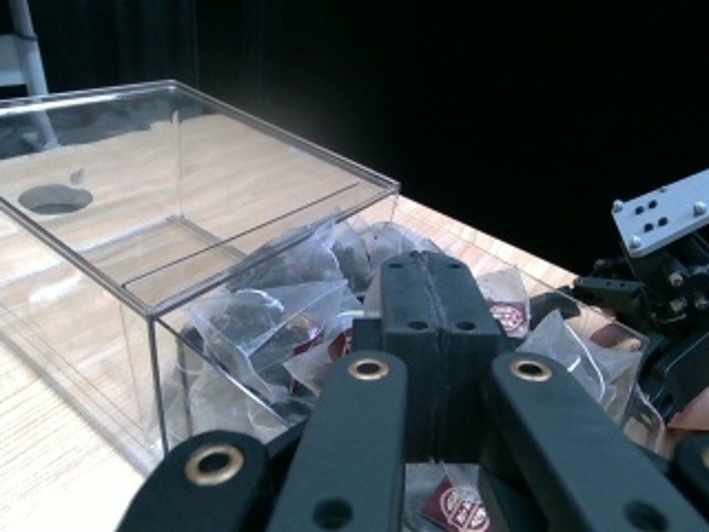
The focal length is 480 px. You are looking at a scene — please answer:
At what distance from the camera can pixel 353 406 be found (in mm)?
64

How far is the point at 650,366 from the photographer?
0.244 m

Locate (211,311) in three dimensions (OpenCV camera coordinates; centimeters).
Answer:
(-4.9, 1.6, 16.7)

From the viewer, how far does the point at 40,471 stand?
0.217 metres

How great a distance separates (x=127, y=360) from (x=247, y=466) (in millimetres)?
141

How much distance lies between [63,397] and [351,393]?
237mm

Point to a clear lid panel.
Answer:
(125, 167)

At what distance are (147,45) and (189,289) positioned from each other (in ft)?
7.230

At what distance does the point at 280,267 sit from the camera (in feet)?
0.628

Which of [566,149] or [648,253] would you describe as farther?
[566,149]

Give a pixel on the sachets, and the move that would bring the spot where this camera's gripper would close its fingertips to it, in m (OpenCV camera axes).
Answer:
(280, 322), offset (-0.039, 0.012, 0.051)

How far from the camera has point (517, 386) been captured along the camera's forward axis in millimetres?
68

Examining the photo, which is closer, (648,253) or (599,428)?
(599,428)

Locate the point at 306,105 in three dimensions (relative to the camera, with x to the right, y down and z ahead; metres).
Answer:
(-0.119, -0.405, 1.217)

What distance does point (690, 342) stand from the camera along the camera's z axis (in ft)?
0.777

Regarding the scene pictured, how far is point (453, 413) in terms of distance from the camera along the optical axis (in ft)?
0.270

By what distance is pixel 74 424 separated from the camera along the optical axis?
23.8cm

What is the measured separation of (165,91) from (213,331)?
0.230m

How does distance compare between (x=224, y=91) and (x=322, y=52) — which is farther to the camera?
(x=224, y=91)
